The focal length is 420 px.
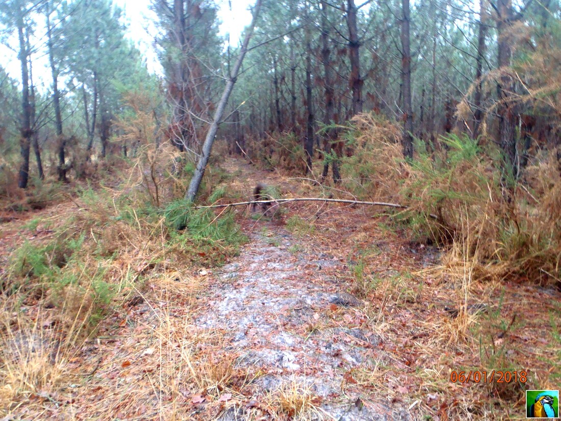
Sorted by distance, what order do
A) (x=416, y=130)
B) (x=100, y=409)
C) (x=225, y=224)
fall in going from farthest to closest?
1. (x=416, y=130)
2. (x=225, y=224)
3. (x=100, y=409)

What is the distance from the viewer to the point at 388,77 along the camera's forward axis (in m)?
12.8

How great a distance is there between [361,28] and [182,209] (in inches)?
280

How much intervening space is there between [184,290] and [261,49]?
1208 cm

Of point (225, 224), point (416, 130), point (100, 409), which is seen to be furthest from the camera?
point (416, 130)

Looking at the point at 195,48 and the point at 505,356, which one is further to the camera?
the point at 195,48

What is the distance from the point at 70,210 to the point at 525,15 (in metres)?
7.65

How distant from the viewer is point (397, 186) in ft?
21.9

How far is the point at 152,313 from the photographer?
4562 millimetres

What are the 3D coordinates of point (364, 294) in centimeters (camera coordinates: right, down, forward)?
(91, 91, 462)

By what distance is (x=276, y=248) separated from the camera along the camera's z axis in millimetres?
6535

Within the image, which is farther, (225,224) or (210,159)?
(210,159)

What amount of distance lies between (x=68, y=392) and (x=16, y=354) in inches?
38.5

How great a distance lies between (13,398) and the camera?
3.22 metres

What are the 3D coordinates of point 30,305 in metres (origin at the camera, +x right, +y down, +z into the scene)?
(-2.95, 1.12, 5.00)

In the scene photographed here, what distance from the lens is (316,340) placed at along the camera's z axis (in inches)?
147

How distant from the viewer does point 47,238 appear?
6.44 meters

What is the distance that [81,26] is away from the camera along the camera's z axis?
1369 cm

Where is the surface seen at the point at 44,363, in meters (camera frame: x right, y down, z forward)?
(-1.94, 1.26, 3.49)

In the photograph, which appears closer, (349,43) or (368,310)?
(368,310)

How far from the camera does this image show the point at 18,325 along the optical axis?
14.8 feet

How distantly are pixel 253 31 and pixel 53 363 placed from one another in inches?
271

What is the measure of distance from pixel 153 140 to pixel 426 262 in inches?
205
